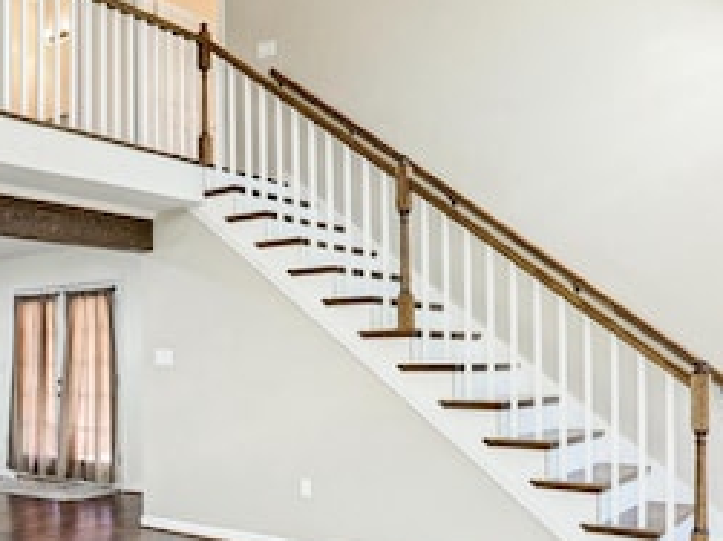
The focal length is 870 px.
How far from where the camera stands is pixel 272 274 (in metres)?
5.87

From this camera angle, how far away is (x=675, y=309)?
565 cm

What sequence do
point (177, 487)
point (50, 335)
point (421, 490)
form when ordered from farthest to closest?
1. point (50, 335)
2. point (177, 487)
3. point (421, 490)

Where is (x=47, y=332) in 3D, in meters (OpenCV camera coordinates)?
(-3.39, 0.66, 8.89)

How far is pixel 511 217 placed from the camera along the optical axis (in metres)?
6.18

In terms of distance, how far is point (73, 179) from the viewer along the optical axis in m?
4.93

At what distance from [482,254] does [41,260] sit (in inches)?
195

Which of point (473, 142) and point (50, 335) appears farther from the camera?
point (50, 335)

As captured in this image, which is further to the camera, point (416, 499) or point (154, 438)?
point (154, 438)

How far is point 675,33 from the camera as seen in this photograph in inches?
228

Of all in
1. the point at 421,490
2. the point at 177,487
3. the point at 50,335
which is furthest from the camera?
the point at 50,335

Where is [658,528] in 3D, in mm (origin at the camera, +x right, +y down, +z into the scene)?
(1458, 1329, 4690)

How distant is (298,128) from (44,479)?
4.78 metres

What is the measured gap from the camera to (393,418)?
5323 millimetres

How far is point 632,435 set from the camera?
5.65m

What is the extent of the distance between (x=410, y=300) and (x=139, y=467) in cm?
409

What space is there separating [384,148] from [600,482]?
264cm

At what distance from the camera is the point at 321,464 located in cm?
557

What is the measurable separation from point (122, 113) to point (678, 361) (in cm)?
423

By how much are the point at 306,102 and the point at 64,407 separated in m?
4.23

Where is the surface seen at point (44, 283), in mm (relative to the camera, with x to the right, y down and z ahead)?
(-3377, 123, 8820)

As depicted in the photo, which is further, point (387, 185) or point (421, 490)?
point (387, 185)

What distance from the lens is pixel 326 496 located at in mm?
5522
